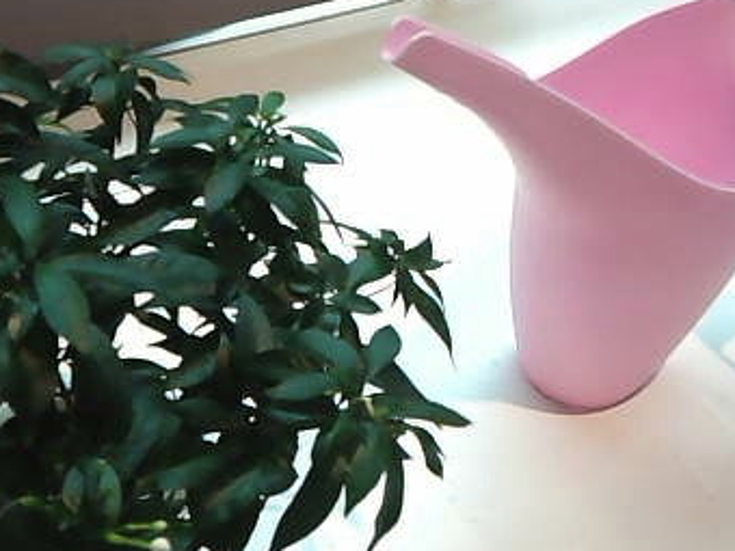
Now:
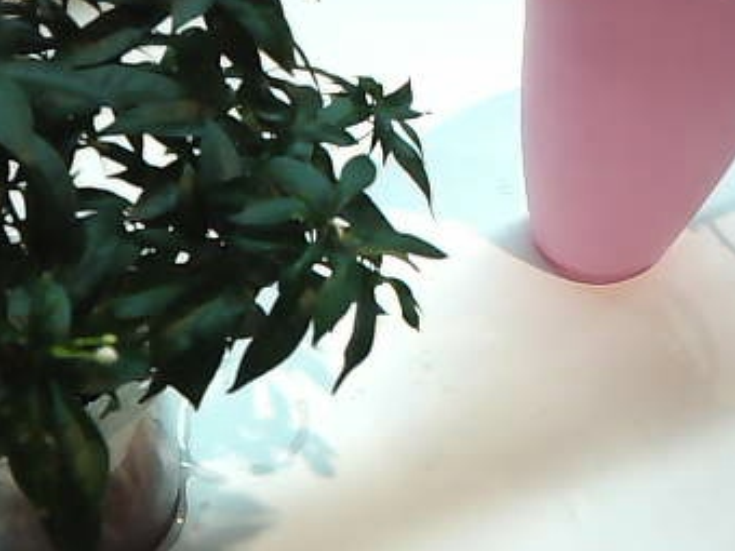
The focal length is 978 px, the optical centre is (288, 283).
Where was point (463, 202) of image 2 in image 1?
[482, 331]
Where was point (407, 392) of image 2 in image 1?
[433, 525]
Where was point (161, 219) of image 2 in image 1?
[198, 387]
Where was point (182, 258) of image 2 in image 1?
[221, 432]
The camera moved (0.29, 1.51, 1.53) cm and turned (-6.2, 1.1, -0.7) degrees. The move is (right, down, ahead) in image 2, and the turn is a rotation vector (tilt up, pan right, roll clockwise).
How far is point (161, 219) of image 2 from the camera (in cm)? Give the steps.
Same point in image 1: (198, 387)
Lens distortion: small
Corrected for the turn = (198, 387) rotated by (6.2, -1.1, 0.7) degrees = (179, 280)
Parallax in y = 280 - 219 = 61 px
Pixels from centre = 280 - 283 = -3 px
Depth = (focal length * move down - pixels from centre * move ahead) / parallax = (978 * 1.51 - (-3) * 1.53) / 61 = (1476.78 - (-4.59)) / 61 = 1481.37 / 61 = 24.3 cm
